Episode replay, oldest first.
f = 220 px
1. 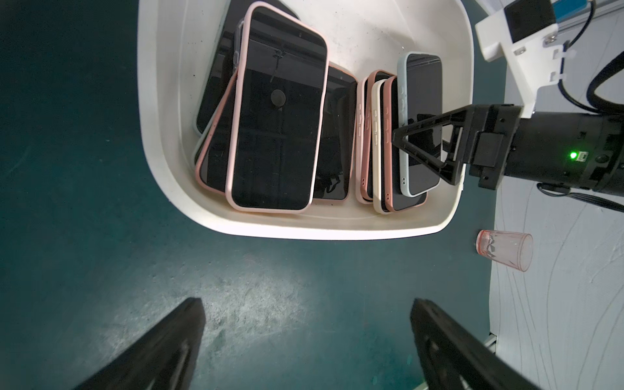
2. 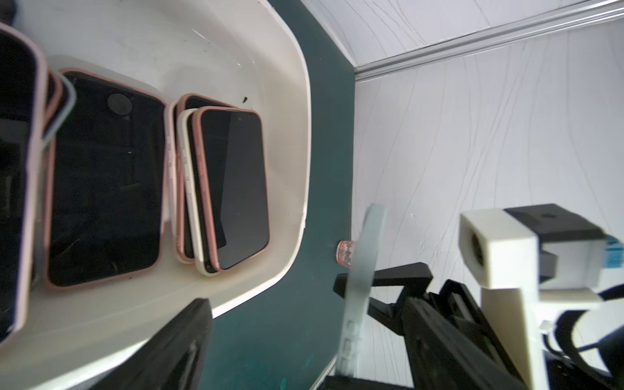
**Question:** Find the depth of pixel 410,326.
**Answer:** 94 mm

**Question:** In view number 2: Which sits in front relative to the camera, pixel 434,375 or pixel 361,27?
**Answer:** pixel 434,375

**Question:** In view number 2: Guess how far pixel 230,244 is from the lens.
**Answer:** 222 mm

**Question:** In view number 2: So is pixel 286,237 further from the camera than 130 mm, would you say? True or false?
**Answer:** true

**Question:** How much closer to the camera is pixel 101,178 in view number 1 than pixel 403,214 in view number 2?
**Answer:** 423 mm

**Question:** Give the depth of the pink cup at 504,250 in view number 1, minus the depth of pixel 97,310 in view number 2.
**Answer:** 286 mm

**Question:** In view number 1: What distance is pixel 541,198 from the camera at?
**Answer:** 502 mm

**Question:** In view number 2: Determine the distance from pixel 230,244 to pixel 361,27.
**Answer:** 498 mm

